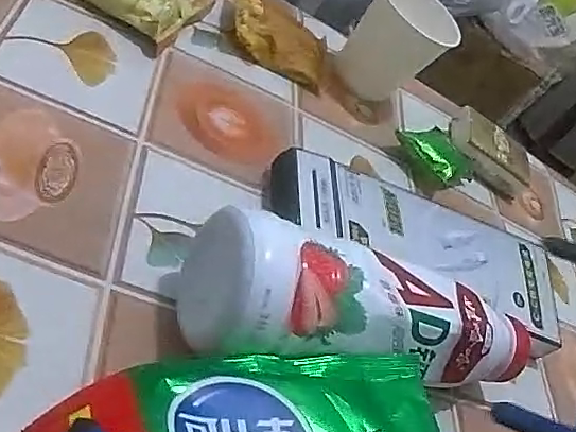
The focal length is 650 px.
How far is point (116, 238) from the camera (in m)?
0.287
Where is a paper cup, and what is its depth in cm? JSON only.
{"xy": [403, 48], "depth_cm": 46.2}
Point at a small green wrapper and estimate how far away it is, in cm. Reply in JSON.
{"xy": [435, 154], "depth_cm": 48.0}
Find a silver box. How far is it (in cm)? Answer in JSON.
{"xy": [424, 239], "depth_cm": 38.7}
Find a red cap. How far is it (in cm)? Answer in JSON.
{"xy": [521, 349], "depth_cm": 35.8}
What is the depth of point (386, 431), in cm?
25.0
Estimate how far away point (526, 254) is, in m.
0.451
